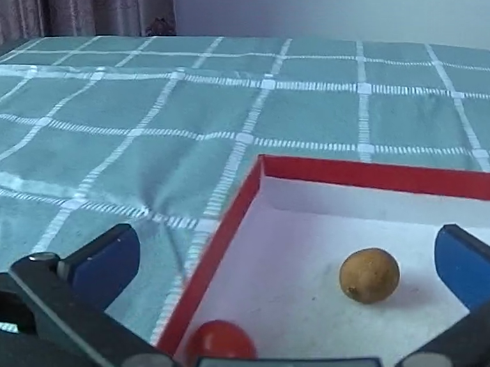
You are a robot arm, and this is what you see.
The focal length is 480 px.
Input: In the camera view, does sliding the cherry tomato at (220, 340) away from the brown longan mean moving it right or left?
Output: left
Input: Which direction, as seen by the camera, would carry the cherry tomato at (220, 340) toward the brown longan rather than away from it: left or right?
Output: right
